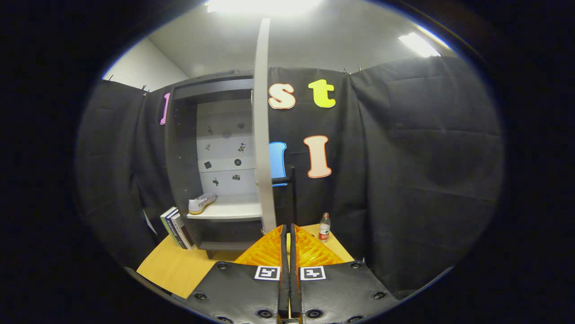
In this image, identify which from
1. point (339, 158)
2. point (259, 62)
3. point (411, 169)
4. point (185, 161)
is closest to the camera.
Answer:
point (259, 62)

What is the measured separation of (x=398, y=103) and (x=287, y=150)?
788mm

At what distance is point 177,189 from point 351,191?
95.7cm

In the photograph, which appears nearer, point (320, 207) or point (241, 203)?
point (241, 203)

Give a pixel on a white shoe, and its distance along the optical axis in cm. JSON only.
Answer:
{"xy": [201, 204], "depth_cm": 45.8}

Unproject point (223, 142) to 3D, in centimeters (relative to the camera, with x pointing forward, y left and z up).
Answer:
(67.8, 33.9, 14.4)

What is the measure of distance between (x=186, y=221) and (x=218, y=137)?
47.8 cm

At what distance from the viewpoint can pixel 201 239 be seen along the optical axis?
0.465m

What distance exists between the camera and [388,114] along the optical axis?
72.0 centimetres

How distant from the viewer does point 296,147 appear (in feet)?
2.771

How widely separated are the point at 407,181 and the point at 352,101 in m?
0.704

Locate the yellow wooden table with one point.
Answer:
[180, 267]

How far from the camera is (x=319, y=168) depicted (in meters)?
0.897

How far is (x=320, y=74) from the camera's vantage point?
0.824 meters

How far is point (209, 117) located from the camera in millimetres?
637

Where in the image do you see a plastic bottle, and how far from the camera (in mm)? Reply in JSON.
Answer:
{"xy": [325, 227], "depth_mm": 630}

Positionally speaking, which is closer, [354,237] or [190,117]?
[190,117]

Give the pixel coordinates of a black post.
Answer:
(294,192)

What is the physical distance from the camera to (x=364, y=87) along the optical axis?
0.811 meters

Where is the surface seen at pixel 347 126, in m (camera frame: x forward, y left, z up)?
(0.876, -0.365, 0.311)

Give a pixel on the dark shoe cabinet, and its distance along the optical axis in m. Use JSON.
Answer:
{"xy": [180, 148], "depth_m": 0.434}

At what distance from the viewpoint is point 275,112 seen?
0.787 m
